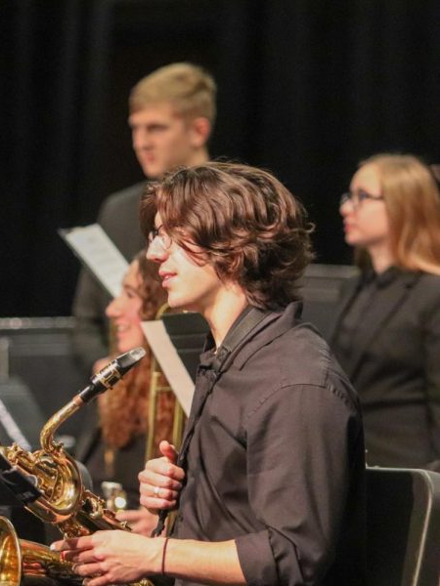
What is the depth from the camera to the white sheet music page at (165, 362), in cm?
644.5
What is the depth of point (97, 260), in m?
8.22
